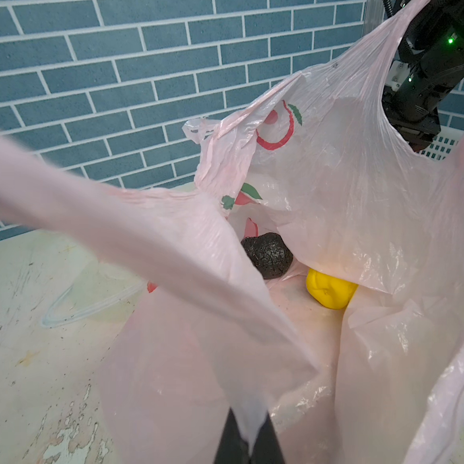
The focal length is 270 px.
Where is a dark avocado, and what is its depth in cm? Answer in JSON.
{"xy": [266, 255], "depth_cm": 34.2}
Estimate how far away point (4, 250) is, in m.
0.517
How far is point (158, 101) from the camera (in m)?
0.588
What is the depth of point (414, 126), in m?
0.272
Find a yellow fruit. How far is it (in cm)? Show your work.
Position in the image: (330, 290)
Edge pixels: (306, 283), (350, 299)
Span in pixels = sqrt((350 - 306)^2 + (299 - 283)^2) = 47 px
True span: about 5.3 cm
Depth = focal length * true span / span in pixels = 270 * 5.3 / 47 = 30.4 cm
